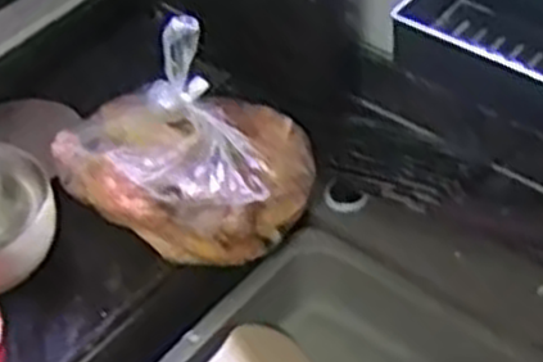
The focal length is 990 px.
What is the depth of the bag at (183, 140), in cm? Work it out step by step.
Edges: (108, 101), (265, 255)
Real span ~ 17.2 cm
Span in the image = sqrt((265 - 108)**2 + (255 - 101)**2) = 220 px
Depth = focal length * real span / span in the image = 990 * 17.2 / 220 = 77.4 cm
